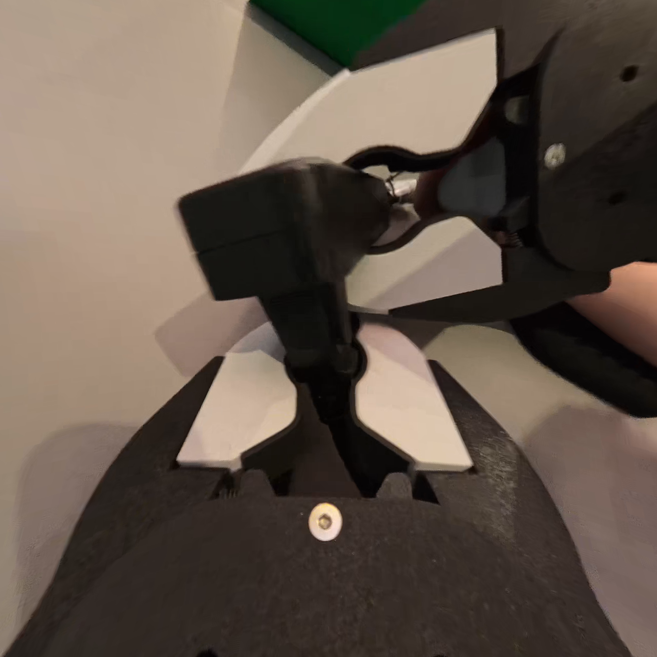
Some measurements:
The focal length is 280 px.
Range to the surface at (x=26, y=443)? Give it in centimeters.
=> 10.4 cm
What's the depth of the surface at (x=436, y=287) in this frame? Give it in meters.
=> 0.101 m
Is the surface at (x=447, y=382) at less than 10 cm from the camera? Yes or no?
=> yes
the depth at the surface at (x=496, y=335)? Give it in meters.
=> 0.207 m
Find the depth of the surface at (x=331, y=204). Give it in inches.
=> 2.5 in
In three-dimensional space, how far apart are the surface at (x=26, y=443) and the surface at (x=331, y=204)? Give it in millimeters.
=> 141 mm
